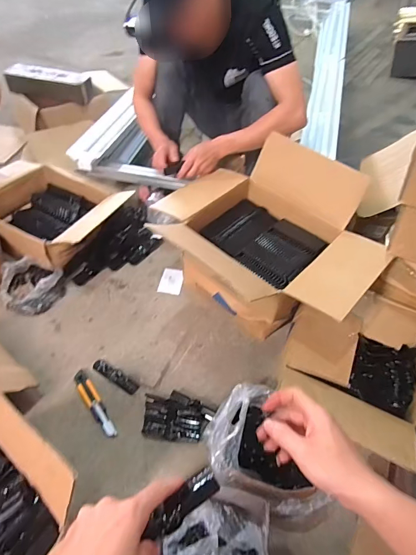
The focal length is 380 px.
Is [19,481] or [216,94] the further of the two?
[216,94]

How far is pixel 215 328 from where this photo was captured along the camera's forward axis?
106.1 centimetres

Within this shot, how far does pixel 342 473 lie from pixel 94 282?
3.002 feet

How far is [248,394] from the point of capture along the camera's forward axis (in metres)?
0.795

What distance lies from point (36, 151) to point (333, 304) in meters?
1.420

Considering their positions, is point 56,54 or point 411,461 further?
point 56,54

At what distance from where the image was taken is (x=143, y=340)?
1.023m

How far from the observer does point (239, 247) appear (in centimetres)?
99.4

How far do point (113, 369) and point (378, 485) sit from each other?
0.693 meters

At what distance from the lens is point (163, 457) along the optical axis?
2.710ft

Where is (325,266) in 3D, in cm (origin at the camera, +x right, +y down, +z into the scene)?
(26.6, -2.4, 86.7)

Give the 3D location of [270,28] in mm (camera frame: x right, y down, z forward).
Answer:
(161, -643, 987)

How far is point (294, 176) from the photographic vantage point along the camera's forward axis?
3.290 ft

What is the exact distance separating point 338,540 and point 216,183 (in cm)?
85.6

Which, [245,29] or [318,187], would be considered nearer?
[318,187]

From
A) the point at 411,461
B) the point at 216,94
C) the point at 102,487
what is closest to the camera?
the point at 411,461

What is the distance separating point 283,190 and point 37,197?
0.834 metres

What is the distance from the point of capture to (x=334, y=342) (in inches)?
34.60

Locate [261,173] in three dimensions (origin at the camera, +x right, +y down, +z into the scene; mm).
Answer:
(147, -285, 1054)

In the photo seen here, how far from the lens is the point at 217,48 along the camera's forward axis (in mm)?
1088

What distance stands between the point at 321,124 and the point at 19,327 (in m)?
1.243

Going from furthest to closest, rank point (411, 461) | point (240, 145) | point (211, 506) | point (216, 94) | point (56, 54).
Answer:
point (56, 54), point (216, 94), point (240, 145), point (211, 506), point (411, 461)

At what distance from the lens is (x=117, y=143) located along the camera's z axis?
1346 mm
